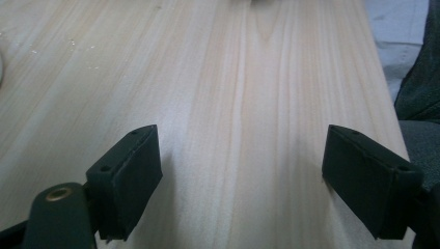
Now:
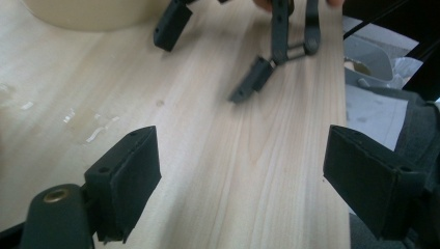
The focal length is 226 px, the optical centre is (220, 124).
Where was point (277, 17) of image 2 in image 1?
moved
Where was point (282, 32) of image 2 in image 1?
moved
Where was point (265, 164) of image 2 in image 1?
[276, 48]
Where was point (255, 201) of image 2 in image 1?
[272, 77]
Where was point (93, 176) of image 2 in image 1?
on the gripper
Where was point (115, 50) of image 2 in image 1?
out of view
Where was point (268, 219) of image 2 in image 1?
[289, 90]
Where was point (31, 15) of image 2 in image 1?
out of view
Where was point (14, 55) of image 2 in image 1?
out of view
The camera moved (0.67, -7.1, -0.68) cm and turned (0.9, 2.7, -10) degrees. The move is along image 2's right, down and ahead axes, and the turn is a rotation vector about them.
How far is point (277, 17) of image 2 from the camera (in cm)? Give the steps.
Match in image 1: it moved, so can't triangulate
Estimated depth ~ 15.5 cm
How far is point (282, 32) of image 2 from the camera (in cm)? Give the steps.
Match in image 1: it moved, so can't triangulate
Estimated depth ~ 15.3 cm
